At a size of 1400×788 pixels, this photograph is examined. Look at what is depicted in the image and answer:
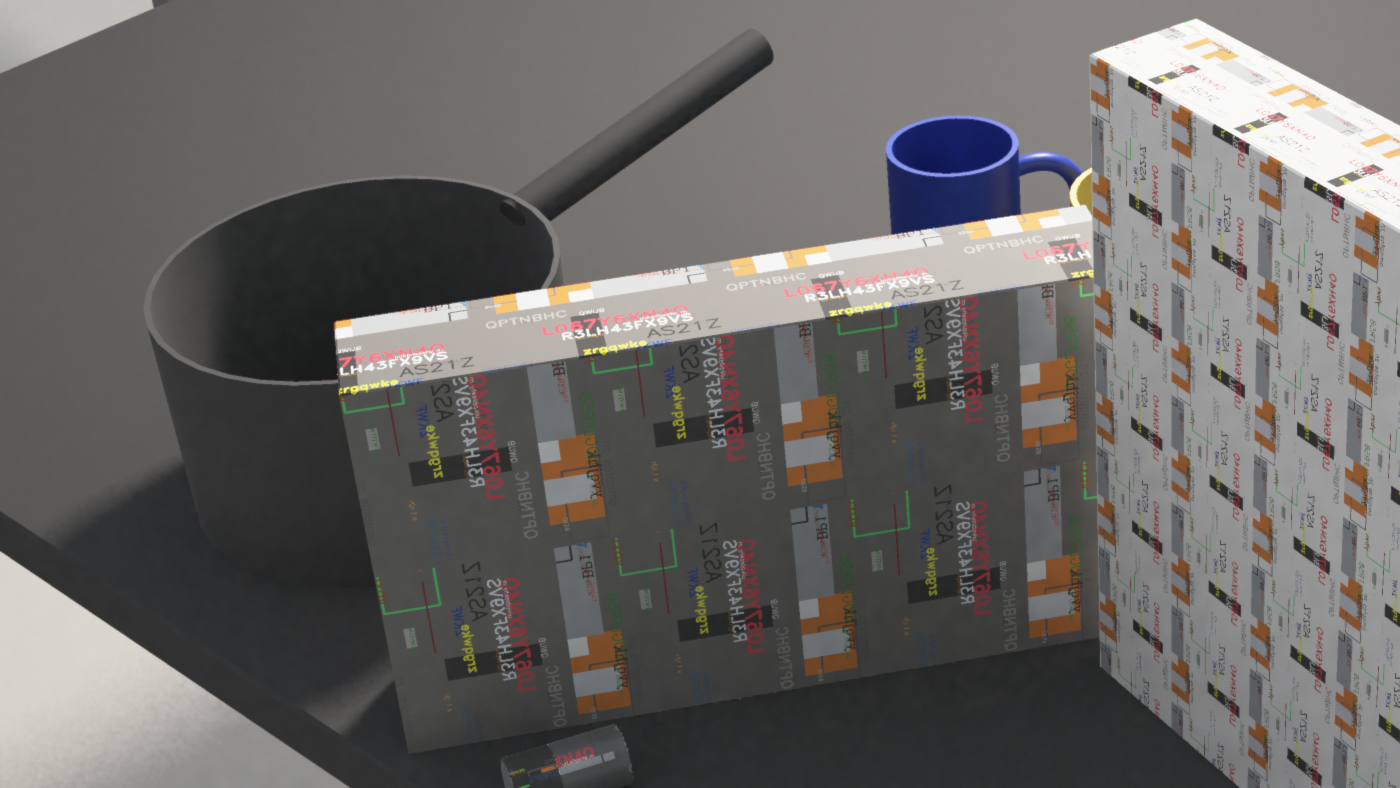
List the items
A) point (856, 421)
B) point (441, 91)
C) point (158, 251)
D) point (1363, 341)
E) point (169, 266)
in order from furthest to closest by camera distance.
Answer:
point (441, 91) → point (158, 251) → point (169, 266) → point (856, 421) → point (1363, 341)

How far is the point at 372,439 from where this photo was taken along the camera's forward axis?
1068 mm

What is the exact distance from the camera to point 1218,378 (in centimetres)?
99.8

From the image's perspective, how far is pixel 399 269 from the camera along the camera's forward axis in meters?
1.390

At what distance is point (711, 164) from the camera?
159.5 cm

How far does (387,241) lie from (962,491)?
393 mm

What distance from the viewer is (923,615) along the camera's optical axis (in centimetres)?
115.5

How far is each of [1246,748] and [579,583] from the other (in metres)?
0.280

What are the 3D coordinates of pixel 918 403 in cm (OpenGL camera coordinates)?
(9.0, -0.4, -109.8)

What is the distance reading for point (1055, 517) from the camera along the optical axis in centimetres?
113.9

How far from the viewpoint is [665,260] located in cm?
150.1

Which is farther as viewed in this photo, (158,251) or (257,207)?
(158,251)

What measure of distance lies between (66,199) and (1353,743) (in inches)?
36.64

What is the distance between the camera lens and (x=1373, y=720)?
0.980 m

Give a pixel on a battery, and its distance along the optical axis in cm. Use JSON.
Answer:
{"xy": [572, 763], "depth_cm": 110.2}

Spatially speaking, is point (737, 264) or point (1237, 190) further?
point (737, 264)

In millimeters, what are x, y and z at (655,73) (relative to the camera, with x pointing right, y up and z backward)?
(-28, 204, -1709)

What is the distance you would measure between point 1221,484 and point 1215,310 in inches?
2.95
